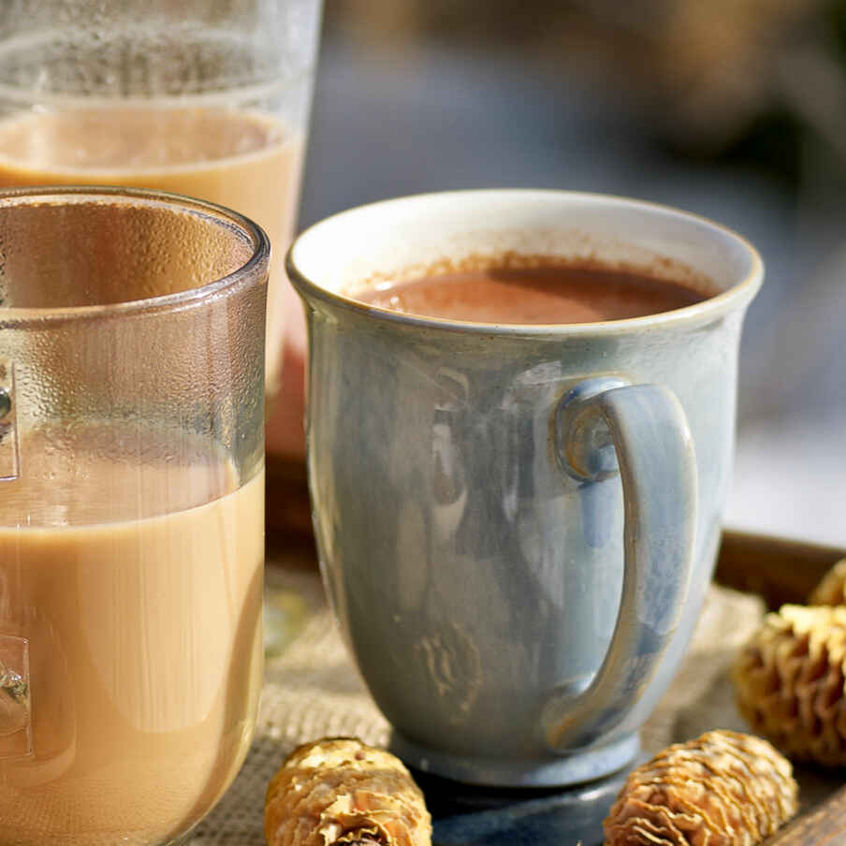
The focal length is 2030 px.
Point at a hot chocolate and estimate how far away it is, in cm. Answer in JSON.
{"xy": [536, 296], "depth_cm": 44.9}
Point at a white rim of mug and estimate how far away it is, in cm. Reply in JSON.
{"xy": [596, 327], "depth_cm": 38.2}
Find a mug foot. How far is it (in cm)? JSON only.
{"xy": [517, 765], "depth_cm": 42.4}
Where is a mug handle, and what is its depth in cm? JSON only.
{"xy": [648, 540], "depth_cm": 38.0}
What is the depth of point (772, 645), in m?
0.449
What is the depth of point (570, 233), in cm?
46.0
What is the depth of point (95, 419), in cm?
36.2
